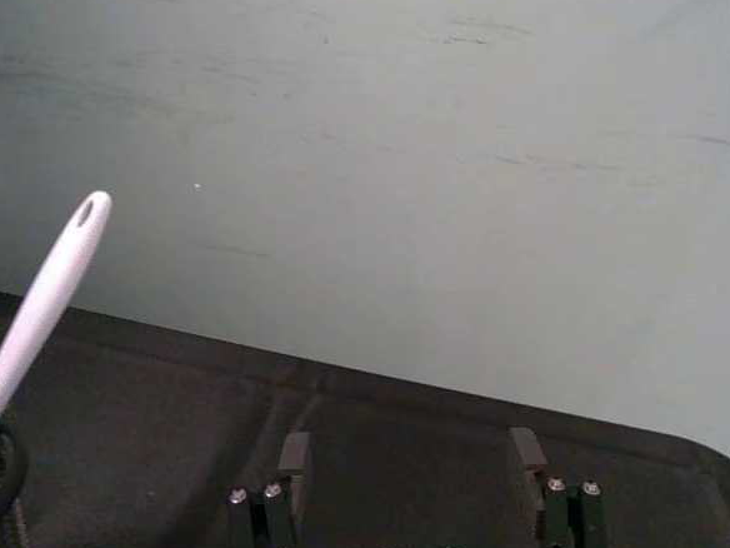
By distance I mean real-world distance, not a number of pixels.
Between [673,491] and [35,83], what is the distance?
872mm

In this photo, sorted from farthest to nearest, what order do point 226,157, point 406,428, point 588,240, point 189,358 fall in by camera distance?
1. point 226,157
2. point 588,240
3. point 189,358
4. point 406,428

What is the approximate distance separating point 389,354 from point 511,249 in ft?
0.798

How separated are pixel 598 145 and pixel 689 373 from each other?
346 millimetres

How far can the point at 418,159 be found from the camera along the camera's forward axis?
62.4 cm

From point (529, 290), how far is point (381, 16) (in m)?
0.393

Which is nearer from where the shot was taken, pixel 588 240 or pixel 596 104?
pixel 596 104

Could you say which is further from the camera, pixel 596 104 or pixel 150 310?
pixel 150 310

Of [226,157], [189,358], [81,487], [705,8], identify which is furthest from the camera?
[226,157]

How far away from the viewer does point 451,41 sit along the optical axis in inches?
22.14

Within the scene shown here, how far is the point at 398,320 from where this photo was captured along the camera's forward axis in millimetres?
722

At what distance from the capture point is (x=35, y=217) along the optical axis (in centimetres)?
78.2

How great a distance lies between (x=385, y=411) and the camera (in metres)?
0.364

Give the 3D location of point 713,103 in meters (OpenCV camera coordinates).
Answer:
(0.387, -0.190, 0.530)

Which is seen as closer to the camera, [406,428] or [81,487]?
[81,487]

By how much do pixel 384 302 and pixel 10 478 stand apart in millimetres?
567

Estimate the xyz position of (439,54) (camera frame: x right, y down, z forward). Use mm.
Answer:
(87, -258, 570)

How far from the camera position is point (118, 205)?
0.743 m

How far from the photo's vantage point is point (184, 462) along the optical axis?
0.313m

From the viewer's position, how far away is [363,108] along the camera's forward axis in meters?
0.613

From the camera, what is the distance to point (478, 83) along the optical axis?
574 millimetres

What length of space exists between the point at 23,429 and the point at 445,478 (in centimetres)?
27.7

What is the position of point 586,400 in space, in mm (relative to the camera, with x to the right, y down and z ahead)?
(325, 186, 714)
